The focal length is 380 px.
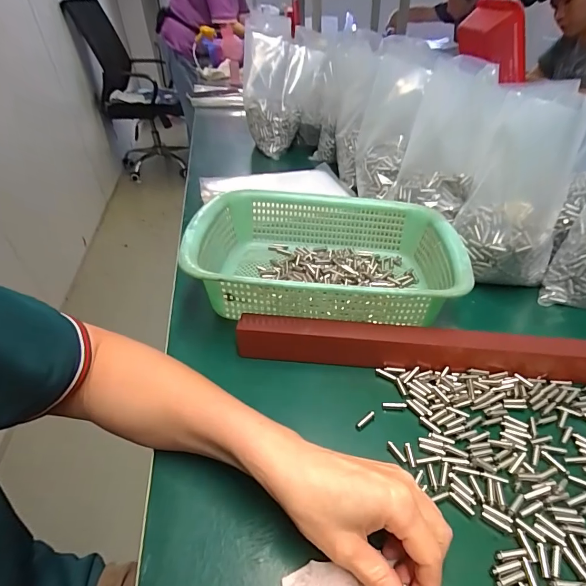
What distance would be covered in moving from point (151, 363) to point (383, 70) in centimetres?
59.4

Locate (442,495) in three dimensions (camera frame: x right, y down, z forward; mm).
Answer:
(110, 150, 253)

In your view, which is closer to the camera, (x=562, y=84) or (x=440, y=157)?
(x=562, y=84)

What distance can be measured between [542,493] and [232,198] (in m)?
0.467

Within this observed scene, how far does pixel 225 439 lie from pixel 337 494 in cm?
8.2

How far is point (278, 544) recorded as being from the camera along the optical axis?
23.6 cm

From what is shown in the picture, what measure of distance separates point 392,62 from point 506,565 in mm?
676

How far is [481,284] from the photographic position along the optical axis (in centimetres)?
48.5

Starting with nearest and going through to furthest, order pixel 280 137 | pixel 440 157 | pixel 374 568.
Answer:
pixel 374 568 < pixel 440 157 < pixel 280 137

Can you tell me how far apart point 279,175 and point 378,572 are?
25.82 inches

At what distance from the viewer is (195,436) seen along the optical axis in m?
0.263

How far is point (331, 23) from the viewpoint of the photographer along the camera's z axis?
1.697 metres

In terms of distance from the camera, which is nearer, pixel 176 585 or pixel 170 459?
pixel 176 585

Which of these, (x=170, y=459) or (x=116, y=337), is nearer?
(x=170, y=459)

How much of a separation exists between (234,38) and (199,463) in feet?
5.085

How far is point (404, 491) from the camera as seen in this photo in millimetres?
197

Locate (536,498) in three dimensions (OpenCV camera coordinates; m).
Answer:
(0.180, 0.152, 0.246)

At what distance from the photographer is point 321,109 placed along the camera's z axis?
0.856m

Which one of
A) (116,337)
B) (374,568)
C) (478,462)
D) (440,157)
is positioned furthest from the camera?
(440,157)

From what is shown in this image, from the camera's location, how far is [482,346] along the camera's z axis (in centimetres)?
33.9

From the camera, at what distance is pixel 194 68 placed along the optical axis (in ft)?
7.099

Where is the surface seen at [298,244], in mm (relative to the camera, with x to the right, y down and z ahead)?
(10, -66, 544)

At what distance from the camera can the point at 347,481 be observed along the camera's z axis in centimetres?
20.8
